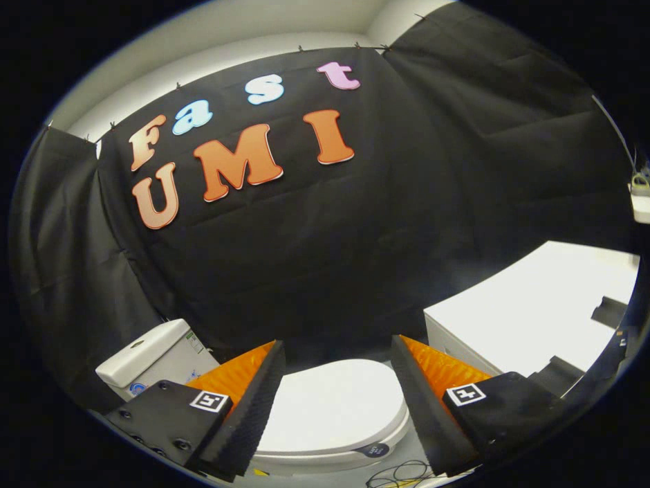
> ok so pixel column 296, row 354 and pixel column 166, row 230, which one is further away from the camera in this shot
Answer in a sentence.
Ranking pixel column 296, row 354 and pixel column 166, row 230 by depth, the farther comes out as pixel column 296, row 354.
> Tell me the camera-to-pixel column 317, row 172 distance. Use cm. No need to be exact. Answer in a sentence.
The distance between the lens and pixel column 317, row 172 is 100 cm.
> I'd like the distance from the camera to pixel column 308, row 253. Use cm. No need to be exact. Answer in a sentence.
In this image, the depth of pixel column 308, row 253 is roughly 104 cm.
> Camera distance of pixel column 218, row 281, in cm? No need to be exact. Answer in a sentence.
The distance between the lens and pixel column 218, row 281 is 105 cm.
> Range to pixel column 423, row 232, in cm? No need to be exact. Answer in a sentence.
The estimated depth of pixel column 423, row 232 from the camera is 104 cm.
